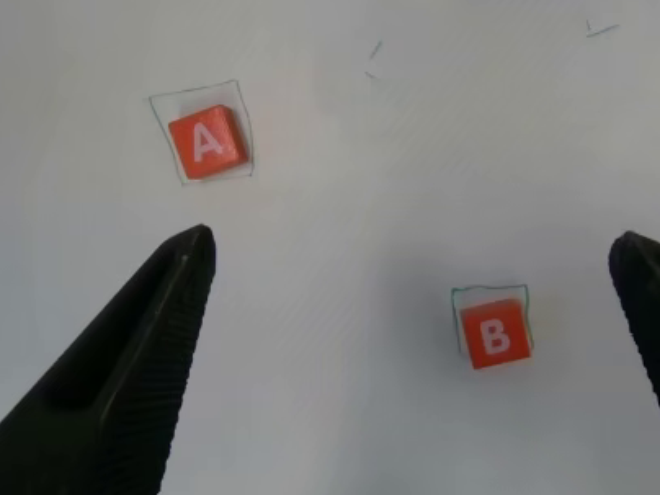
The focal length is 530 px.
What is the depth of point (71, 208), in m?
0.29
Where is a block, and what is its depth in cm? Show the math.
Pixel: (205, 131)
Endpoints: (177, 153), (239, 131)
Size in the image = sqrt((239 - 177)^2 + (153 - 131)^2) = 66 px
Physical size ≈ 3.3 cm
Depth = focal length * physical size / size in the image = 530 * 3.3 / 66 = 26.5 cm
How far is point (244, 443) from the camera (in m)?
0.30
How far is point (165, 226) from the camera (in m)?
0.29
